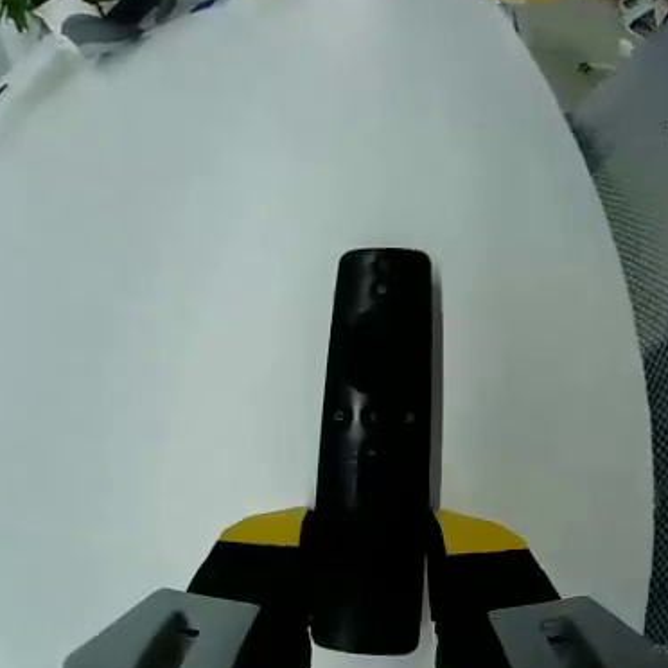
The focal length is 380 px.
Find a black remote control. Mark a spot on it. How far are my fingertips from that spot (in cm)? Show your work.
Where the fingertips would meet: pixel (370, 470), depth ≈ 12.4 cm
Black remote control: pixel (363, 541), depth ≈ 9.8 cm
Forward = object depth - fingertip depth = 9.8 - 12.4 = -2.6 cm
Right of the fingertips ≈ -0.2 cm
Down from the fingertips ≈ 1.3 cm
Distance = sqrt(forward^2 + right^2 + down^2) = sqrt((-2.6)^2 + (-0.2)^2 + 1.3^2) = 2.9 cm
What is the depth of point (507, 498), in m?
0.13
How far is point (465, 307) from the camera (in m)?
0.16
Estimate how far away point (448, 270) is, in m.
0.16
